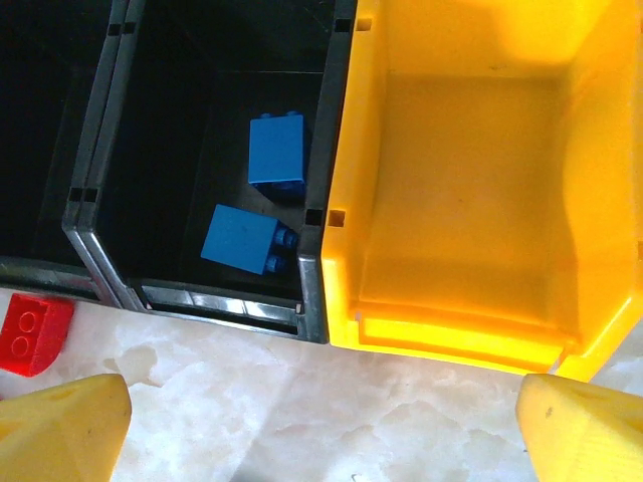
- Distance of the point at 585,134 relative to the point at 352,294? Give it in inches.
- About 5.2 in apart.
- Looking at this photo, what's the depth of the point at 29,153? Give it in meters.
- That's 0.279 m.
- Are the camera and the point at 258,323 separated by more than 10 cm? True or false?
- true
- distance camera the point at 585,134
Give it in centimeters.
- The depth is 18.1 cm.
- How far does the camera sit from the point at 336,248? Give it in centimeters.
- It's about 16.1 cm away.
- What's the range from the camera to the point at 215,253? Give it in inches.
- Roughly 8.6 in from the viewpoint.
